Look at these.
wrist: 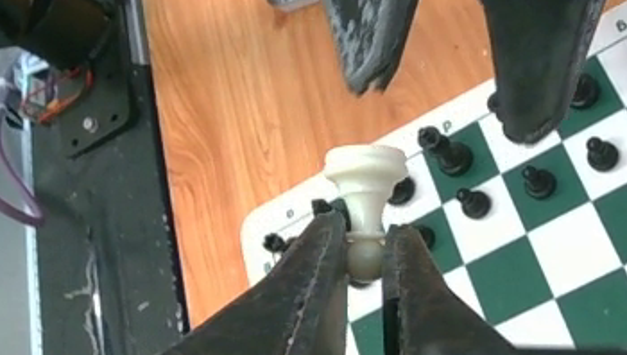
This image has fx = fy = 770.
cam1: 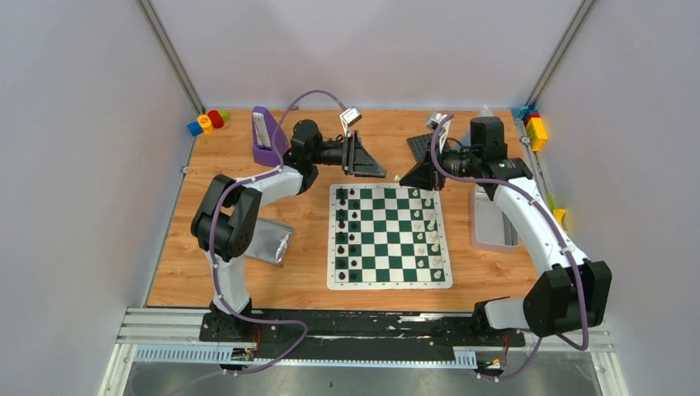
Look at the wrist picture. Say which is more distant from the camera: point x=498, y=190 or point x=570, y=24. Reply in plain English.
That's point x=498, y=190.
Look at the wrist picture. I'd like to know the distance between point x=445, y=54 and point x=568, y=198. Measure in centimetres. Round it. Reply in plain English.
My estimate is 12 cm.
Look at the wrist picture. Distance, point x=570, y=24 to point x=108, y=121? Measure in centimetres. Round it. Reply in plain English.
They're about 47 cm apart.
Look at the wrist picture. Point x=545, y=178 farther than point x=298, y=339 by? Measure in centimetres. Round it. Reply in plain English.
It's 30 cm deeper.
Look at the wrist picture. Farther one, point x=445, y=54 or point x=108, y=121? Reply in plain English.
The farther one is point x=108, y=121.
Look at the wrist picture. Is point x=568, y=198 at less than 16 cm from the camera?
no
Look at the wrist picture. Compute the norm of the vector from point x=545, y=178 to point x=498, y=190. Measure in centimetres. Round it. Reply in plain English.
I get 3 cm.
